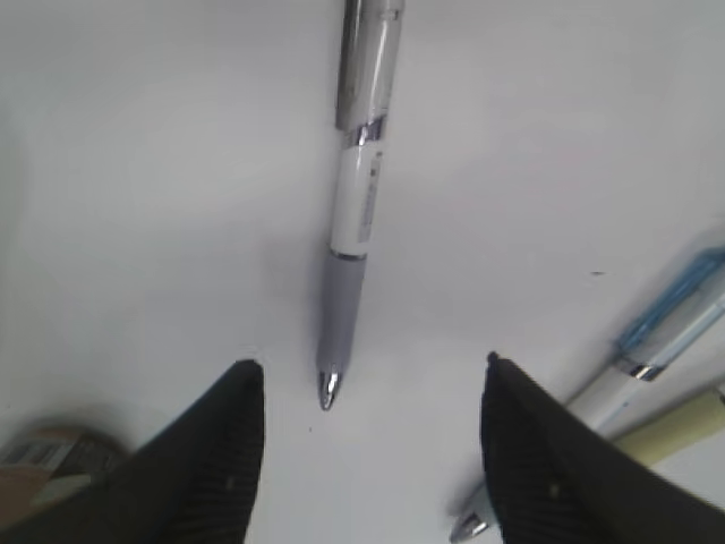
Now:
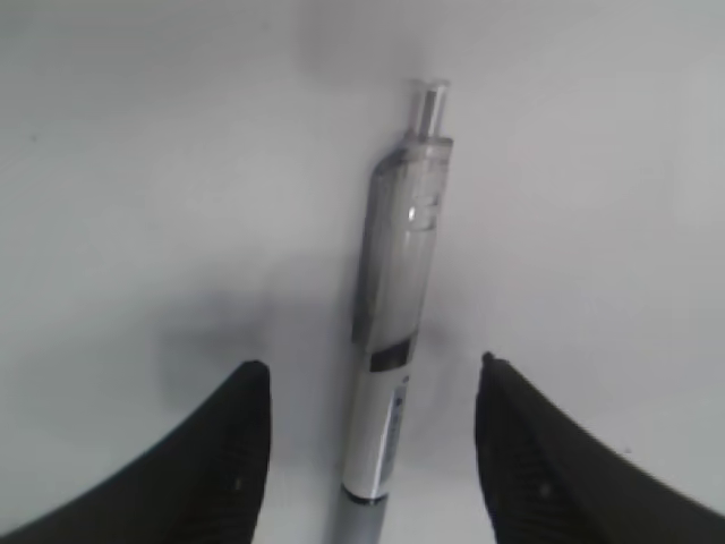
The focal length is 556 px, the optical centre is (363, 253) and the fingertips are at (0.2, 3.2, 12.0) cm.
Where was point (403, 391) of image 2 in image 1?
[377, 165]
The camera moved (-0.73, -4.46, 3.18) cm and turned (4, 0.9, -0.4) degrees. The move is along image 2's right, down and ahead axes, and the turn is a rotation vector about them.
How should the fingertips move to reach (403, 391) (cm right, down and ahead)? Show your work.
In image 1: (377, 165)
Lens distortion: small
Corrected for the turn = (377, 165) rotated by (-4, -0.9, 0.4) degrees = (369, 205)
Parallax in y = 205 - 391 = -186 px
Pixels from centre = 205 - 253 = -48 px
Depth = (focal length * move down - pixels from centre * move ahead) / parallax = (556 * (-4.46) - (-48) * 3.18) / (-186) = (-2479.76 - (-152.64)) / (-186) = -2327.12 / (-186) = 12.5 cm
Right of the camera = (x - centre x) * depth / focal length = (403 - 363) * 12.5 / 556 = 0.9 cm
Down from the camera = (y - centre y) * depth / focal length = (391 - 253) * 12.5 / 556 = 3.1 cm
From the fingertips = (right, down, depth) - fingertips = (0.9, 3.1, 12.5) - (0.2, 3.2, 12.0) = (0.7, -0.1, 0.5) cm
Would the fingertips close on that exact spot? yes
